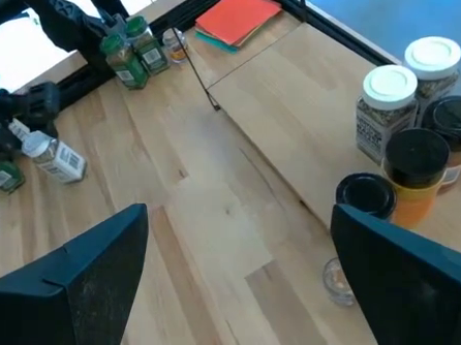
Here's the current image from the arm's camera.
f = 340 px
- Rotating the image by a full turn, which half holds the silver-lidded spice jar at (432,57), right or left?
- Right
- A puck slides from the small jar at (386,108) horizontally toward the right border of the image. Will it go over the image's central vertical line?
- No
- For the silver-lidded spice jar at (432,57) to switch to the other side of the gripper, must it move right or left in the camera's view?
- Left
- The small jar at (386,108) sits toward which compass direction, east or west, if this photo was taken with the camera level and looking north?
- East
